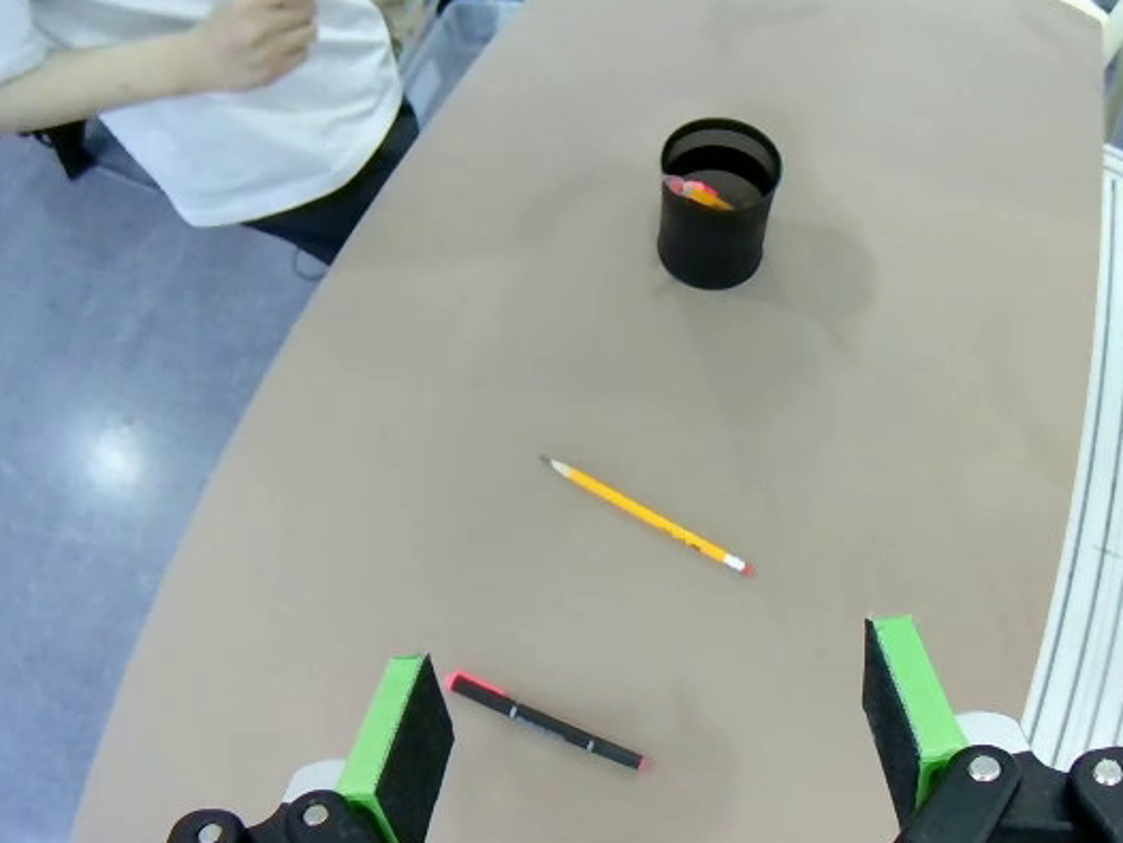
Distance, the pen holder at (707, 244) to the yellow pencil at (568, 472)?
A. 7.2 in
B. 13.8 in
A. 7.2 in

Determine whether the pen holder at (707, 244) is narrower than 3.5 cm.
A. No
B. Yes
A. No

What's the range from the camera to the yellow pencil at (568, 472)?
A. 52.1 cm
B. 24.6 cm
A. 52.1 cm

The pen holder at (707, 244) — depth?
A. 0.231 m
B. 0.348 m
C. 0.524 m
C. 0.524 m

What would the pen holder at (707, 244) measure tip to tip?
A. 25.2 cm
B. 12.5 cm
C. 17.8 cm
B. 12.5 cm

